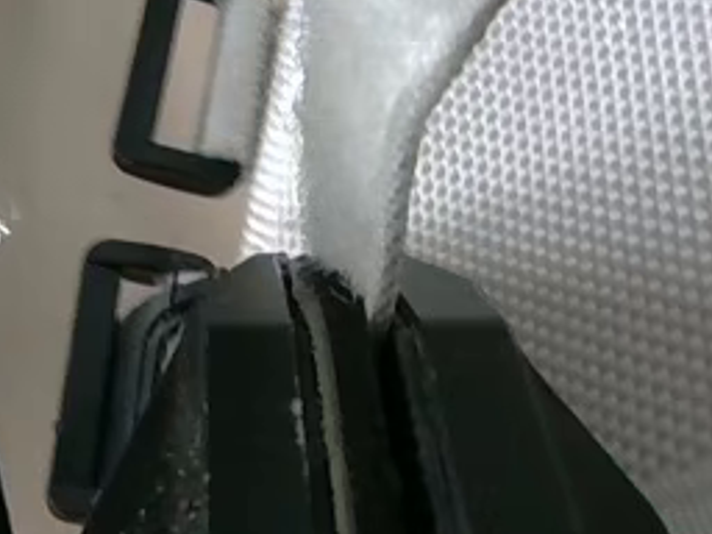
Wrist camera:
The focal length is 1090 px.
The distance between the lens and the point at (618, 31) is 0.120 meters.
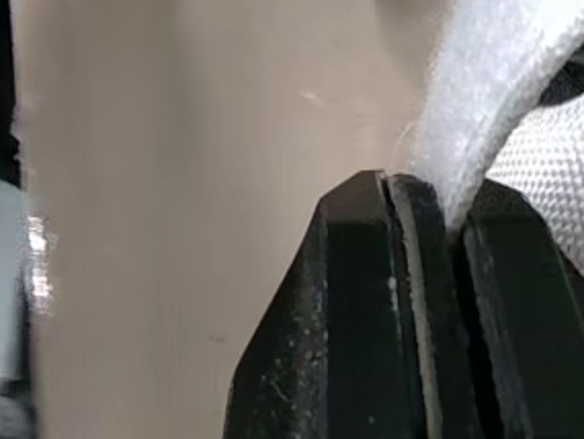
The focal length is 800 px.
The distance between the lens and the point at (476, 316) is 0.067 meters.
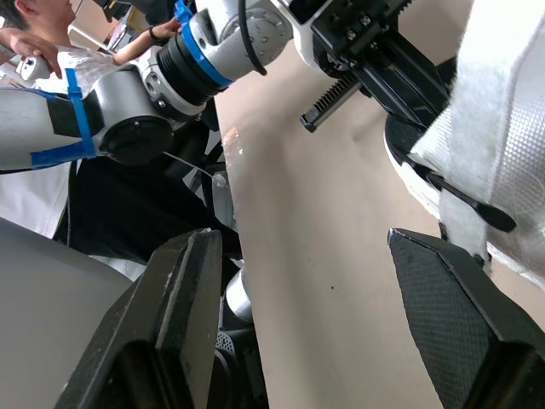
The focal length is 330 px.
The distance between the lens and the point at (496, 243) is 0.107 meters.
